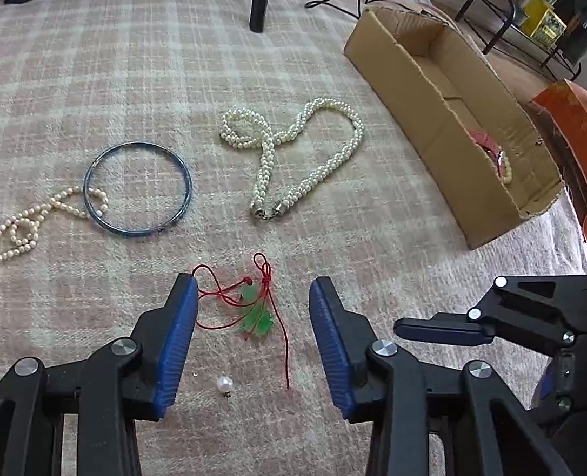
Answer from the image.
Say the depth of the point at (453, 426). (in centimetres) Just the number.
6.8
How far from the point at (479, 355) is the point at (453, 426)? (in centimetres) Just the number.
20.5
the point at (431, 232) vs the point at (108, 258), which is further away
point at (431, 232)
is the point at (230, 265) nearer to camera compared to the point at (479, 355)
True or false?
true
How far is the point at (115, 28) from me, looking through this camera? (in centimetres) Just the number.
23.2
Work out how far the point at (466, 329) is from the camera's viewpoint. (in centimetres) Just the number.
16.2
